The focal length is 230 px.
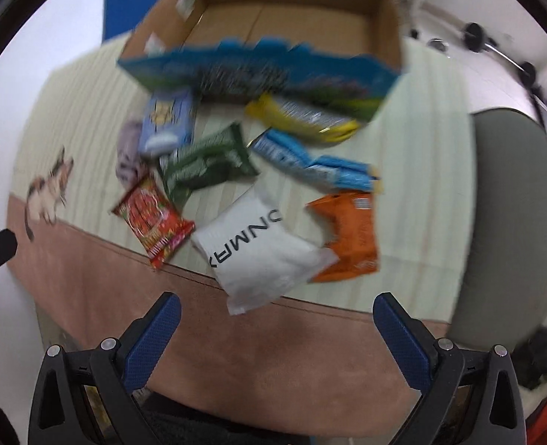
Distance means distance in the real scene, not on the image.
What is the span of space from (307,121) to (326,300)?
0.20m

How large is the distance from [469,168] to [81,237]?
574 mm

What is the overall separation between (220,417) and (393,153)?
436 millimetres

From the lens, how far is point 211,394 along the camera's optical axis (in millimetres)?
246

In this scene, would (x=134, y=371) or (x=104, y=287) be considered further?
(x=104, y=287)

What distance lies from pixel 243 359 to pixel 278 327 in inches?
2.59

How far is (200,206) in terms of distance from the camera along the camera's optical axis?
26.6 centimetres

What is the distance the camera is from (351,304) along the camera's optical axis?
25.7 centimetres

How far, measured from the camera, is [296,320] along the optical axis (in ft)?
0.86

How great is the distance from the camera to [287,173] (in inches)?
10.14

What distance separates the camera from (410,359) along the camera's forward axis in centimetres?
6.8

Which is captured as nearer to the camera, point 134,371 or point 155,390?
point 134,371

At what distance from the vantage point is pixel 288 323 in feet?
0.85

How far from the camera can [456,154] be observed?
24.3 cm

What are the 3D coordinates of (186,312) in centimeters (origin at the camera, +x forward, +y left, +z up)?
(25.5, 10.8, -11.0)

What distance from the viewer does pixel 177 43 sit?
24.7cm

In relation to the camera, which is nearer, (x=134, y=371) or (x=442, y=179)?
(x=134, y=371)

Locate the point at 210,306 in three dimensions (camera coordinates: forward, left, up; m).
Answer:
(0.258, 0.076, -0.101)

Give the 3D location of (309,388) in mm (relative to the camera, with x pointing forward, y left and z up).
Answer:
(253, -49, -227)

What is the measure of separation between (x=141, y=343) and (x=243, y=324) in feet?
0.67

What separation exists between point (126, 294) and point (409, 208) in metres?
0.38
